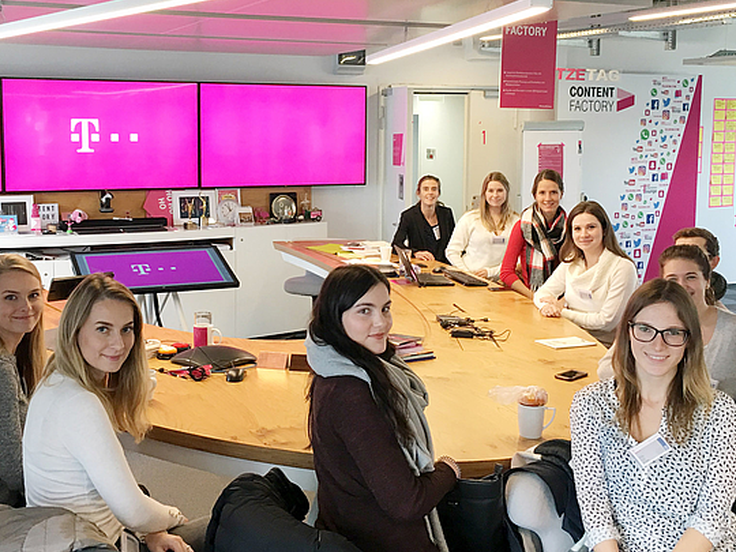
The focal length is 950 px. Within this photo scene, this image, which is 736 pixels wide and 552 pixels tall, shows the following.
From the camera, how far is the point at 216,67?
9.19m

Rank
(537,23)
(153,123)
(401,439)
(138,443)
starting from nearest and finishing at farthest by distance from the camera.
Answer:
(401,439) < (138,443) < (537,23) < (153,123)

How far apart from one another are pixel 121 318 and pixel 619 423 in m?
1.47

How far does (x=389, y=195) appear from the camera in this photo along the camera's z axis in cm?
1006

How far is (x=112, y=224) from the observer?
8.49 metres

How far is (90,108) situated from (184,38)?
1231 mm

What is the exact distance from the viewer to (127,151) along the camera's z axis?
8708 millimetres

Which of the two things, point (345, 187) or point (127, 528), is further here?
point (345, 187)

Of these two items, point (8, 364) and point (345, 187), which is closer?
point (8, 364)

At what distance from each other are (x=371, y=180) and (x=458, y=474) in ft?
24.7

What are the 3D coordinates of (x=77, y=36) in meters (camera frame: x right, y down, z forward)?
(-2.34, -1.93, 7.51)

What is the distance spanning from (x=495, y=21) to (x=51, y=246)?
465 centimetres

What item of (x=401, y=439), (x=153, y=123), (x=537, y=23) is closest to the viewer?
(x=401, y=439)

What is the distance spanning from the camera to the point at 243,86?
30.0ft

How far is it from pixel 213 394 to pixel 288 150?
19.9 feet

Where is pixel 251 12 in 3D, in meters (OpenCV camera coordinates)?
(-0.81, -1.83, 6.55)

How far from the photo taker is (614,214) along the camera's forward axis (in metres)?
11.2

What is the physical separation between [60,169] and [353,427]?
6.69 meters

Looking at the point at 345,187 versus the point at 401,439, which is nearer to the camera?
the point at 401,439

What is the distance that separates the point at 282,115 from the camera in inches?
369

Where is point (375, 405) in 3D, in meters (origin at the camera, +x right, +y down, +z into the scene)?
(0.02, 0.35, 2.53)

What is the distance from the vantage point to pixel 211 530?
2.48m

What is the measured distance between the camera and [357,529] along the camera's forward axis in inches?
100
